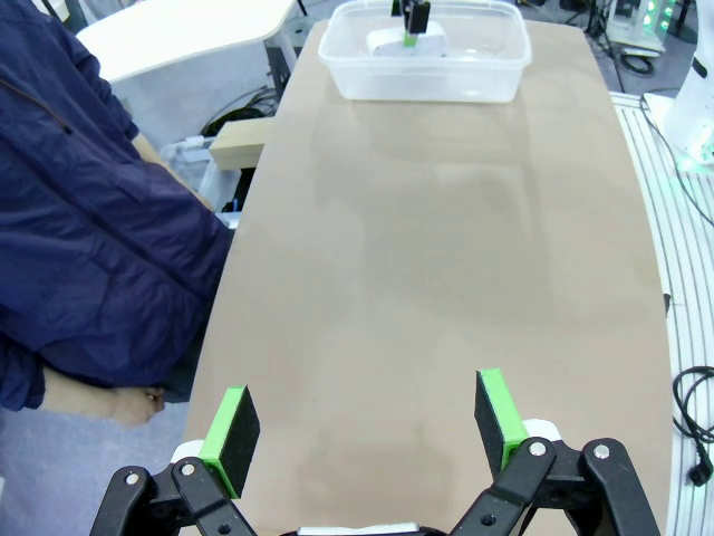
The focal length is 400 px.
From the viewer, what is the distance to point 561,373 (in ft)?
1.363

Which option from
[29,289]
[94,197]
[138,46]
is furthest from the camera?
[138,46]

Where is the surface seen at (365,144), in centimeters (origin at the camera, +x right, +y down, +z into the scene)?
(0.7, -20.0, 60.1)

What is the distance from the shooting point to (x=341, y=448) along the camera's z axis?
0.420 m

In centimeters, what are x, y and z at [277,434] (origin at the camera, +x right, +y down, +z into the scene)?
(-9.6, 18.4, 43.6)

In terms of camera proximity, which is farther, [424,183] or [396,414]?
[424,183]

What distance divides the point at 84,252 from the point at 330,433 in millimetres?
370

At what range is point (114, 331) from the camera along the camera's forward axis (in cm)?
47.3

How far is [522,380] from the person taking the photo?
42.0 cm

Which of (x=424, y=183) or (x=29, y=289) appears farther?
(x=424, y=183)

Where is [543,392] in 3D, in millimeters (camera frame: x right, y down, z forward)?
(205, 132, 410)

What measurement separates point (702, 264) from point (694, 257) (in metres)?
0.021

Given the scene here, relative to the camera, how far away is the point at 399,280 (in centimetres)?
49.6

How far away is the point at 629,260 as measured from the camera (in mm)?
456

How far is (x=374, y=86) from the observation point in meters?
0.602

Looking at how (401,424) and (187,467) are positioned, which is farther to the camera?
(401,424)

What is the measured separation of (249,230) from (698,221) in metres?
0.827

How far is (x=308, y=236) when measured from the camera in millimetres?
544

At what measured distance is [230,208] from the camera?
1.640 meters

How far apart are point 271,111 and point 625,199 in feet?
6.168

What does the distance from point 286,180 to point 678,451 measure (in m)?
0.748

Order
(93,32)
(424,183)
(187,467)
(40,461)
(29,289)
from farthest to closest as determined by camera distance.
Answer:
(40,461), (93,32), (424,183), (29,289), (187,467)

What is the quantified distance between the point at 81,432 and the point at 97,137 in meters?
1.662
